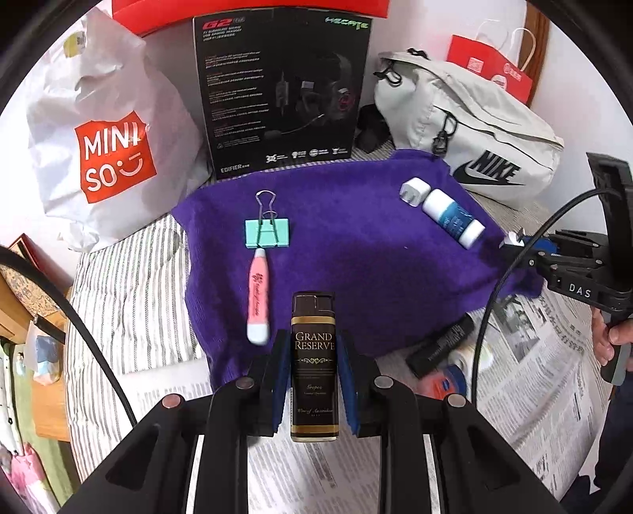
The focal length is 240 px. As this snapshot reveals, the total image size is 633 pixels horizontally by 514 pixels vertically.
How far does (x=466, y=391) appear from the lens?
0.472 feet

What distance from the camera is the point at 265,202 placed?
10.18 inches

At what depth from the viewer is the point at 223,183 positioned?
0.241 meters

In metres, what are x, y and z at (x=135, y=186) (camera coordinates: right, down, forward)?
(-0.182, -0.090, 0.189)

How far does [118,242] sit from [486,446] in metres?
0.372

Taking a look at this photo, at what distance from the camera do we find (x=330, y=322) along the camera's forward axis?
0.400 ft

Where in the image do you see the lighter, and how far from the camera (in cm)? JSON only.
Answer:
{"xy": [313, 356], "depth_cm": 11.3}

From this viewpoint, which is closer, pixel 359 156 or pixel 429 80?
pixel 429 80

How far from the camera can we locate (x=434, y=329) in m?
0.191

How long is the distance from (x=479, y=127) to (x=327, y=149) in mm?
241

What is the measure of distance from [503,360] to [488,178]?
27.8 centimetres

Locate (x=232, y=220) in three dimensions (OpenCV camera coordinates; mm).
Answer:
(-84, -56, 241)

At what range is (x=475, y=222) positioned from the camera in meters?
0.227

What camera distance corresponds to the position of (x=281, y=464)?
132mm

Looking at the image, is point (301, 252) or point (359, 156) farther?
point (359, 156)

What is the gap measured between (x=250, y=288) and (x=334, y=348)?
0.341ft

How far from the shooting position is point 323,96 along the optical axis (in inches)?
9.92
